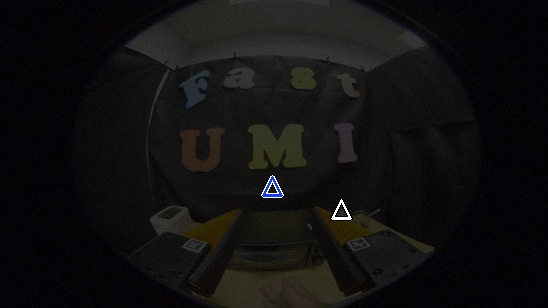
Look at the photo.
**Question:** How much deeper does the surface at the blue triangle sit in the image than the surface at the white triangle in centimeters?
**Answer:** It's 29.6 cm deeper.

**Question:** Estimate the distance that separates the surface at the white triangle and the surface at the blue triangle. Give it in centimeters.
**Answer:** ~42.5 cm

